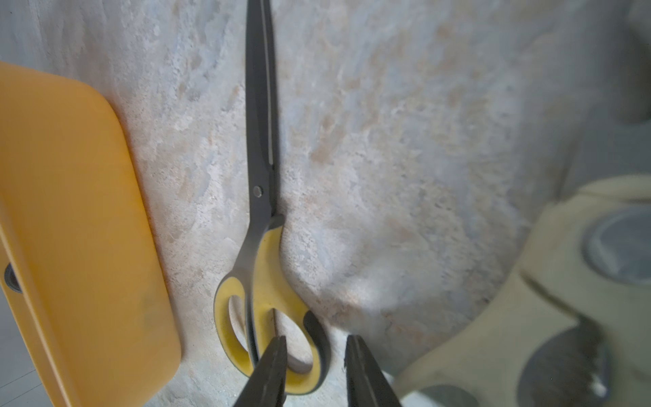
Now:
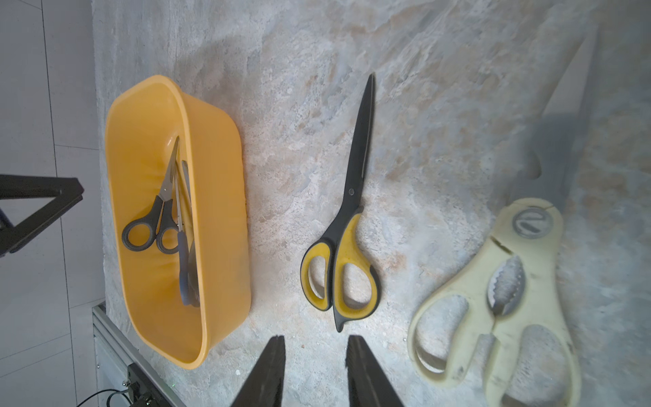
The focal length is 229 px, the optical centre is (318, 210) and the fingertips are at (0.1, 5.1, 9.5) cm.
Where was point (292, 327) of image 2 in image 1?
[231, 383]
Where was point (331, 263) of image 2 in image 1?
[248, 308]
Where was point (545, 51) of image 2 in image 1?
out of view
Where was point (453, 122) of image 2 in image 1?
[419, 18]
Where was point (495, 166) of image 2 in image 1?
[523, 105]
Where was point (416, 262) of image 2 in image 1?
[378, 307]
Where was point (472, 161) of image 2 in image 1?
[469, 102]
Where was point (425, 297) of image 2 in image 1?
[400, 368]
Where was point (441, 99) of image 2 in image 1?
out of view
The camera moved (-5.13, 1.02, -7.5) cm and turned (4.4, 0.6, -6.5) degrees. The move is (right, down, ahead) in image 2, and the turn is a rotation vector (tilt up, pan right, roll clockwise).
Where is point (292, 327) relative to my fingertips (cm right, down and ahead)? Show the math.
In image 1: (231, 383)
Lens distortion: small
Corrected for the turn = (231, 383) rotated by (-4.4, -0.6, 6.5) degrees = (201, 401)
Shift in x = 201 - 292 = -91 px
Pixels from centre = 201 - 318 = -117 px
Depth = (focal length * move right - pixels from centre * move ahead) / shift = (229 * (-5.13) - (-117) * (-7.5)) / (-91) = (-1174.77 - 877.5) / (-91) = -2052.27 / (-91) = 22.6 cm
Right of the camera ~ -2.5 cm
Down from the camera ~ 10.7 cm
Offset = (right, down, depth) - fingertips = (-2.5, 10.7, 22.6) - (0.1, 5.1, 9.5) = (-2.6, 5.6, 13.1) cm
Between the fingers? no
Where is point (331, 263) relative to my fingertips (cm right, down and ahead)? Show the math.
In image 1: (248, 308)
Lens distortion: small
Corrected for the turn = (248, 308) rotated by (-4.4, -0.6, 6.5) degrees = (231, 321)
Shift in x = 231 - 331 = -100 px
Pixels from centre = 231 - 318 = -87 px
Depth = (focal length * move right - pixels from centre * move ahead) / shift = (229 * (-5.13) - (-87) * (-7.5)) / (-100) = (-1174.77 - 652.5) / (-100) = -1827.27 / (-100) = 18.3 cm
Right of the camera ~ 1.1 cm
Down from the camera ~ 3.9 cm
Offset = (right, down, depth) - fingertips = (1.1, 3.9, 18.3) - (0.1, 5.1, 9.5) = (1.0, -1.2, 8.8) cm
Between the fingers? no
